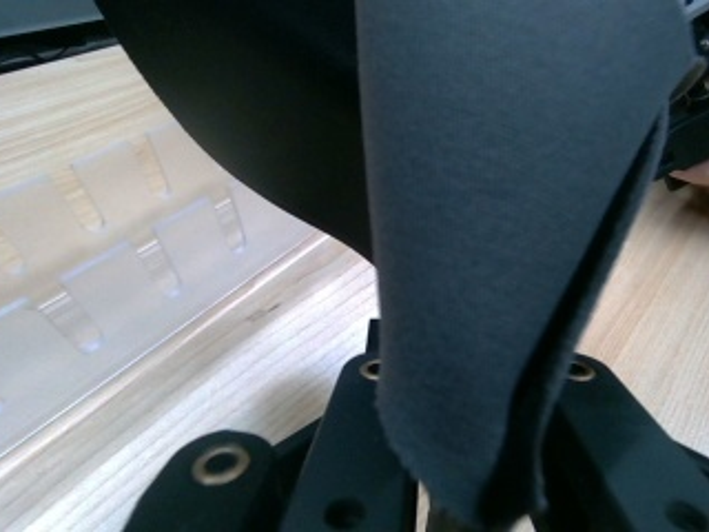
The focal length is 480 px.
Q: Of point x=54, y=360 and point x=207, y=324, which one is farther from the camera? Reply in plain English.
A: Point x=207, y=324, it's more distant.
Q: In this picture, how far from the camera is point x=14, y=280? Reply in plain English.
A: That's 242 mm.
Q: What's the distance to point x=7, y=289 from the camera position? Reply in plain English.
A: Its depth is about 242 mm.
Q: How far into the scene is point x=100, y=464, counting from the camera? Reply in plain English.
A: Its depth is about 206 mm.
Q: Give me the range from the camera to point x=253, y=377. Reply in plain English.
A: It's about 233 mm away.
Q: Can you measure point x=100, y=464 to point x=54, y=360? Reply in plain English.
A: Estimated: 47 mm.
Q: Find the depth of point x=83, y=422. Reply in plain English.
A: Around 218 mm.
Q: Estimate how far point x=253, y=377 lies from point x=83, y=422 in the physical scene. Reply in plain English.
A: About 73 mm.
